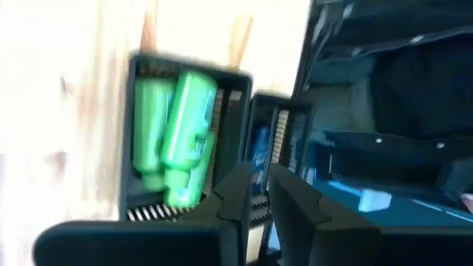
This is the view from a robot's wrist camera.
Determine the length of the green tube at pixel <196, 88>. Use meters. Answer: 0.099 m
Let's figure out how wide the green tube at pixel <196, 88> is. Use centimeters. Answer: 3.3 cm
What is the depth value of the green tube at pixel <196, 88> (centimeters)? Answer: 20.2 cm
